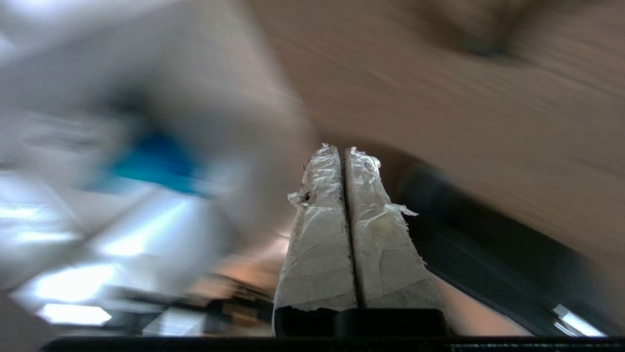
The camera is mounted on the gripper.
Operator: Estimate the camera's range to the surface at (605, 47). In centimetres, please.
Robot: 34.3 centimeters
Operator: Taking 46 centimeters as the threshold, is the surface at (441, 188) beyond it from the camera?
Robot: yes
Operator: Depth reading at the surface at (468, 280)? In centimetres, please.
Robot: 41.4 centimeters
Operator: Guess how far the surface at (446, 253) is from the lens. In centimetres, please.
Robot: 43.6 centimeters
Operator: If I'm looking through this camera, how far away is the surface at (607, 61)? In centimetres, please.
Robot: 34.8 centimeters
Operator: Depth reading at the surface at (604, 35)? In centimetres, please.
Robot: 33.8 centimeters
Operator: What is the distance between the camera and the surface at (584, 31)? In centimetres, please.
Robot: 34.7 centimeters
